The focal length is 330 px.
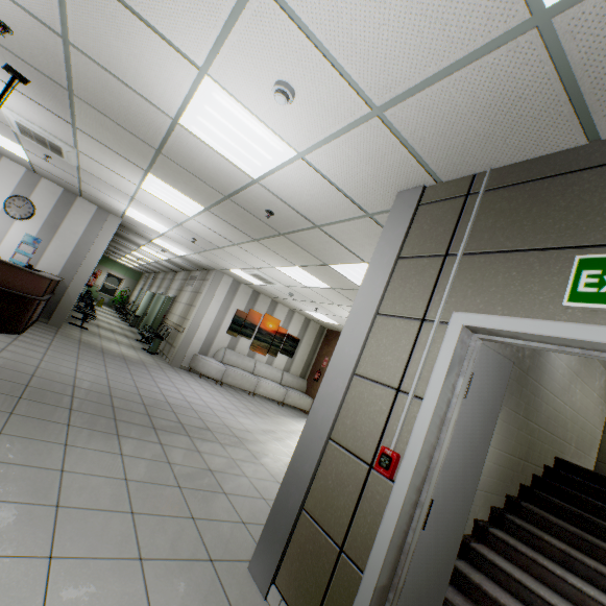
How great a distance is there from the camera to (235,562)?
2470 millimetres

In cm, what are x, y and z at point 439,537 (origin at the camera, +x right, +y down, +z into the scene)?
(81, 139, 195)

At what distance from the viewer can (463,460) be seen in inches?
79.8

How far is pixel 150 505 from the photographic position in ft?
9.02

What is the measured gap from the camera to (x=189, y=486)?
131 inches

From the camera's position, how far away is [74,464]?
2.88m

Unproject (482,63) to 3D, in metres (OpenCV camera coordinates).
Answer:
(0.93, -1.24, 1.72)

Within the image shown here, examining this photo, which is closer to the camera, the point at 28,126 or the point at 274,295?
the point at 28,126

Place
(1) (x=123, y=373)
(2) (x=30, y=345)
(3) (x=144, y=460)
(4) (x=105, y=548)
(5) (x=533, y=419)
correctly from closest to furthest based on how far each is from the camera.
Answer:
(4) (x=105, y=548) < (3) (x=144, y=460) < (5) (x=533, y=419) < (2) (x=30, y=345) < (1) (x=123, y=373)

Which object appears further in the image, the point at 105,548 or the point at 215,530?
the point at 215,530

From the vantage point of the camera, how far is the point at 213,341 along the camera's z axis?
11.0 m

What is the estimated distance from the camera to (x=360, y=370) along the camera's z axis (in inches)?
97.8

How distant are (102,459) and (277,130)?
341 cm

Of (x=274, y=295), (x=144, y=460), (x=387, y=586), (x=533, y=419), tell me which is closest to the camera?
(x=387, y=586)

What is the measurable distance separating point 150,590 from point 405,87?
10.9ft

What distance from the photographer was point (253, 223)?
538cm

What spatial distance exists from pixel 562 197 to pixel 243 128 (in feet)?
8.45

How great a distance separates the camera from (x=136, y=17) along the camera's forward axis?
2.40 metres

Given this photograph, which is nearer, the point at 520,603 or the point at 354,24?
the point at 354,24

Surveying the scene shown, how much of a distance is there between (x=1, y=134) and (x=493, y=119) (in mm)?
8345

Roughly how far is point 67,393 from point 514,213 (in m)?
5.31

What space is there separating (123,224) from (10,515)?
9446mm

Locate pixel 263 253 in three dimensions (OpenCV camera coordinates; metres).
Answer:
(-0.80, -1.00, 6.84)
